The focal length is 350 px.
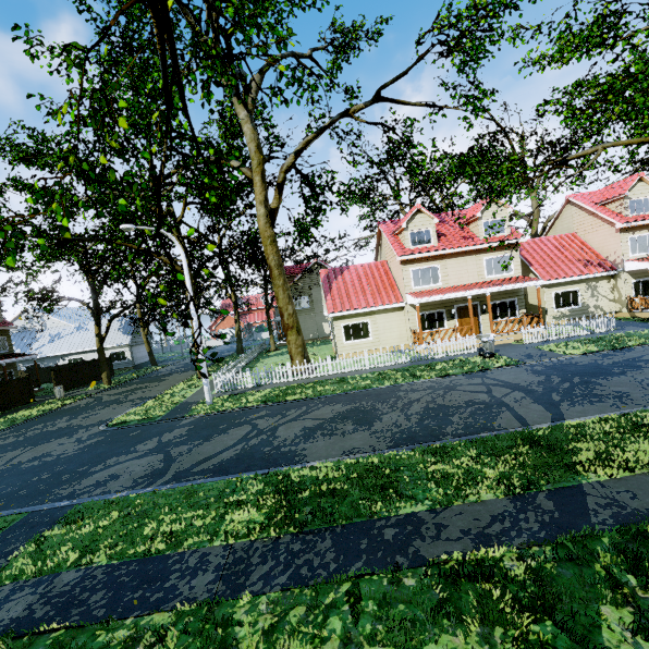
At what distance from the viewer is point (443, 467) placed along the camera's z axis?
761 cm

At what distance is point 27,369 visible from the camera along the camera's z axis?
37.3m

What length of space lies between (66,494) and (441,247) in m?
22.2

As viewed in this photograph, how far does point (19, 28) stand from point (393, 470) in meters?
21.3

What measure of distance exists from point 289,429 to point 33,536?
6832mm

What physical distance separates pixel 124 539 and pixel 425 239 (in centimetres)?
2206

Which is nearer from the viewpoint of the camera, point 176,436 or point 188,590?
point 188,590

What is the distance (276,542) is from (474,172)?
1363 centimetres

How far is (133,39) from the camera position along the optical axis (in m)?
20.4

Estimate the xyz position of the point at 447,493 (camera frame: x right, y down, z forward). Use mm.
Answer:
(2324, 3223, 6539)

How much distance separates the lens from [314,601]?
4485mm

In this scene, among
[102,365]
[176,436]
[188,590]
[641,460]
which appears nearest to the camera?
[188,590]

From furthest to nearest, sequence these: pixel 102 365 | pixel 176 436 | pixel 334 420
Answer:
1. pixel 102 365
2. pixel 176 436
3. pixel 334 420

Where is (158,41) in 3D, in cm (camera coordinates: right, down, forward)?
(-136, -231, 292)

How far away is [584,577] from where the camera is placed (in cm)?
424

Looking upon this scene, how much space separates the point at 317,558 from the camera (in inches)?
208

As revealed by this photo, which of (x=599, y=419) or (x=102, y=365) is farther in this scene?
(x=102, y=365)

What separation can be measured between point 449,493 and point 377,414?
18.3 ft

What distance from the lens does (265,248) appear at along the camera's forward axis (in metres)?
20.8

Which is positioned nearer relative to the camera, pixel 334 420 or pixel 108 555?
pixel 108 555

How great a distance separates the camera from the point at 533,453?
7.52m

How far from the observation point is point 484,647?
3.54 m

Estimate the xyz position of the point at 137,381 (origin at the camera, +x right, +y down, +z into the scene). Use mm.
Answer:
(-16557, 5092, 30663)
